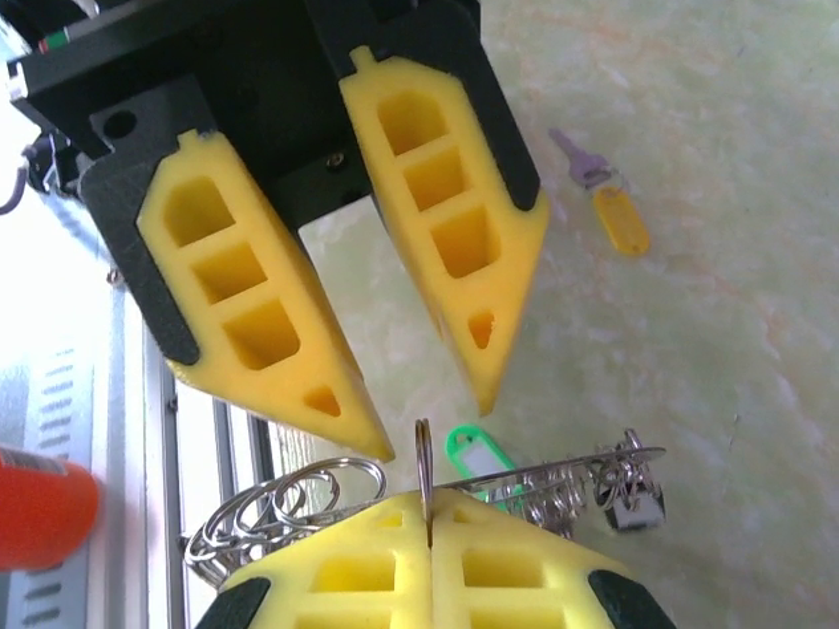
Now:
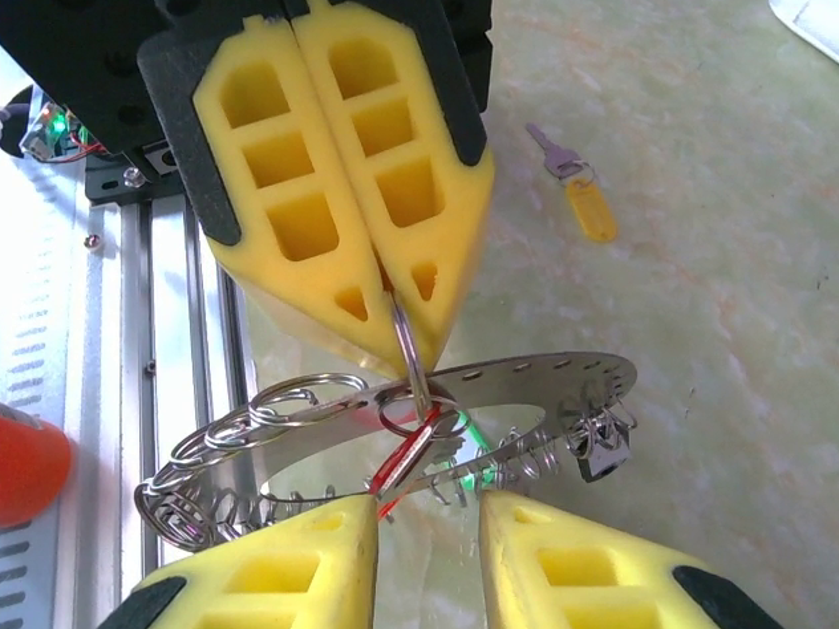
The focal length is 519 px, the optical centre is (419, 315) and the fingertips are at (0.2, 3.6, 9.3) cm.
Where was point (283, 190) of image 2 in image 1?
[236, 303]
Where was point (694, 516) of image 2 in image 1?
[741, 559]
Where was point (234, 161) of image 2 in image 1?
[184, 280]
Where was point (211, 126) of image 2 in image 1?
[158, 249]
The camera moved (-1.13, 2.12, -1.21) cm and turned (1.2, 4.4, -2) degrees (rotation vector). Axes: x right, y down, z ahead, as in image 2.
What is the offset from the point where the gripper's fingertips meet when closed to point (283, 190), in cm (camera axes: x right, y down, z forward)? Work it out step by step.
In image 1: (236, 303)
Lens distortion: small
Without the rotation = (236, 303) rotated by (-1.2, -4.4, 2) degrees = (190, 306)
Parallax in y = 306 - 190 = 116 px
Pixels from centre = 306 - 315 = -9 px
Depth = (focal length * move down - pixels from centre * move ahead) / parallax = (519 * 2.12 - (-9) * (-1.21)) / 116 = (1100.28 - 10.89) / 116 = 1089.39 / 116 = 9.4 cm
Right of the camera = (x - centre x) * depth / focal length = (283 - 419) * 9.4 / 519 = -2.5 cm
Down from the camera = (y - centre y) * depth / focal length = (190 - 315) * 9.4 / 519 = -2.3 cm
From the fingertips = (right, down, depth) - fingertips = (-2.5, -2.3, 9.4) - (0.2, 3.6, 9.3) = (-2.7, -5.9, 0.1) cm
Between the fingers? no
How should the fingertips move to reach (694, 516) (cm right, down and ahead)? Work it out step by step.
In image 1: (741, 559)
Lens distortion: small
Without the rotation = (741, 559) rotated by (-1.2, -4.4, 2) degrees = (683, 572)
Parallax in y = 572 - 516 = 56 px
Pixels from centre = 572 - 315 = 257 px
Depth = (focal length * move down - pixels from centre * move ahead) / parallax = (519 * 2.12 - 257 * (-1.21)) / 56 = (1100.28 - (-310.97)) / 56 = 1411.25 / 56 = 25.2 cm
Right of the camera: about 13.6 cm
Down from the camera: about 9.9 cm
From the fingertips = (right, down, depth) - fingertips = (13.6, 9.9, 25.2) - (0.2, 3.6, 9.3) = (13.4, 6.3, 15.9) cm
Between the fingers? no
